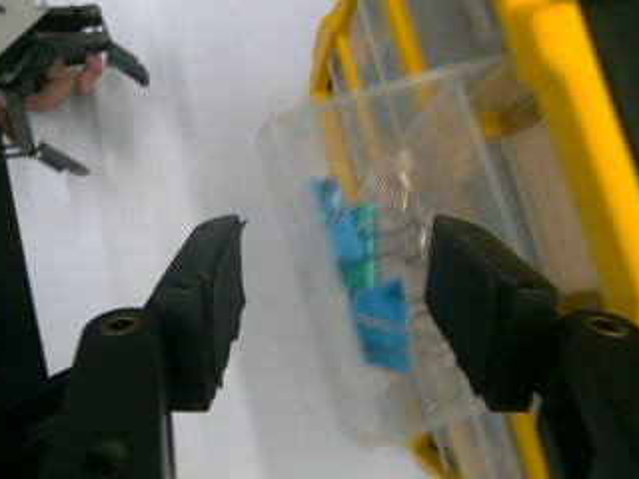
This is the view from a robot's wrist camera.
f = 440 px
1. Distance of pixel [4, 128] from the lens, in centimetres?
~33.8 centimetres.
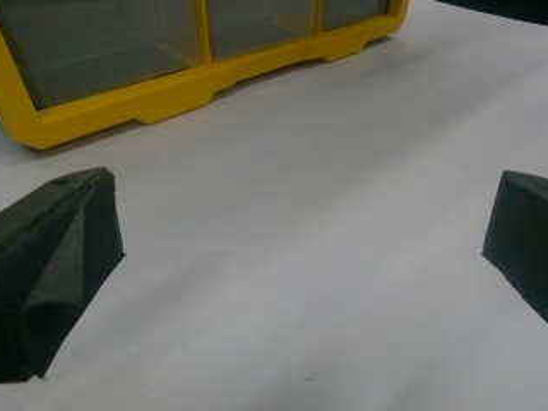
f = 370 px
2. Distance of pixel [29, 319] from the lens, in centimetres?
~6.2 centimetres.
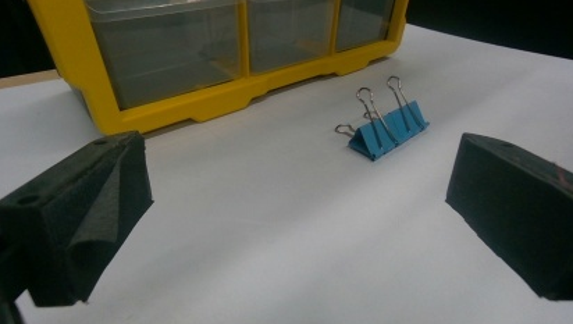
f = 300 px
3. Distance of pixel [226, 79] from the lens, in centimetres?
~28.1 centimetres.
